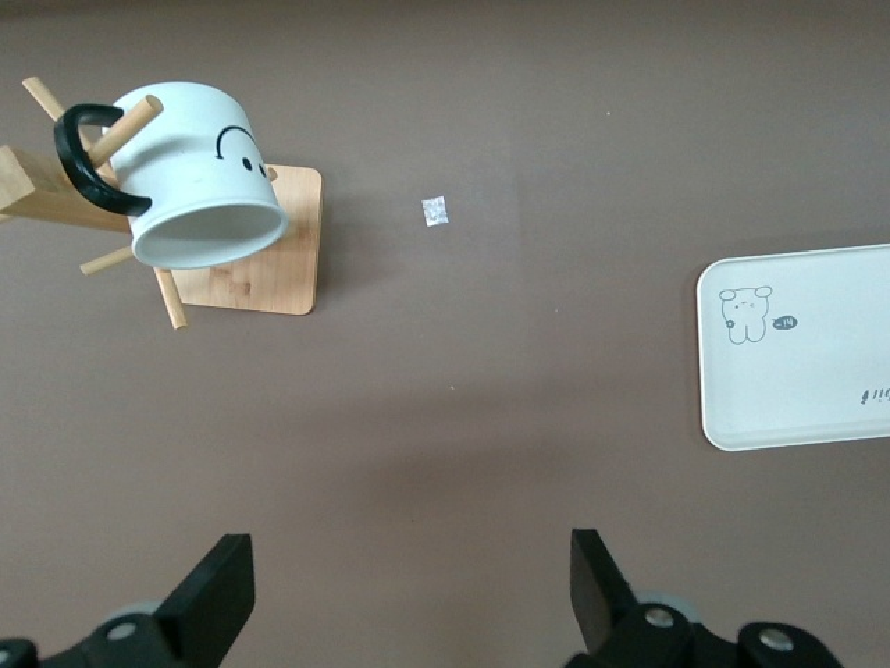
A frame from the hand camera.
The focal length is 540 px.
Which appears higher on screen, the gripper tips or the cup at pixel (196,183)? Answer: the cup at pixel (196,183)
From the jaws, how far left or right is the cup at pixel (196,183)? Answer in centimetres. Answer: left 13.4 centimetres
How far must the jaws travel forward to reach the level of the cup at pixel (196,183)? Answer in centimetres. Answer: 15.2 centimetres
